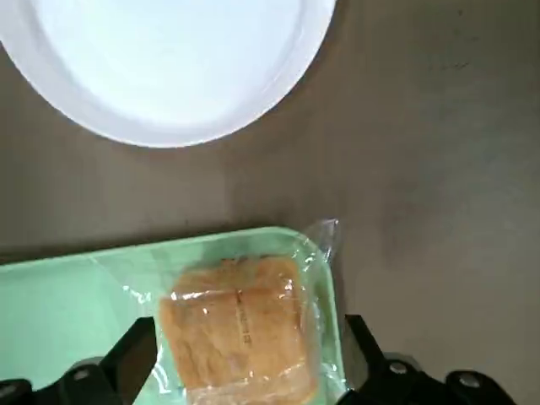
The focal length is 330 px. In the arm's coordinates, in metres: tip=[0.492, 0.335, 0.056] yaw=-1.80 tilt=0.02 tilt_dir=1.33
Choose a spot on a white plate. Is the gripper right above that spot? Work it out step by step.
White plate: pixel (158, 73)
Spot straight below the gripper: (257, 292)
Error right in the image ≈ -0.058 m
Error up in the image ≈ 0.127 m
Image right, in the arm's axes = (cos(yaw), sin(yaw)) = (cos(-1.80), sin(-1.80)) = (-0.227, -0.974)
Image up, in the arm's axes = (-sin(yaw), cos(yaw)) = (0.974, -0.227)
Move = error right × image right + error up × image up = -0.058 × (-0.227, -0.974) + 0.127 × (0.974, -0.227) = (0.137, 0.028) m
Goal = tip + move = (0.492, 0.335) + (0.137, 0.028) = (0.629, 0.363) m
Distance to move = √(0.137² + 0.028²) = 0.140 m
Lined up (within 0.02 m)? 0.140 ≥ 0.02, so no
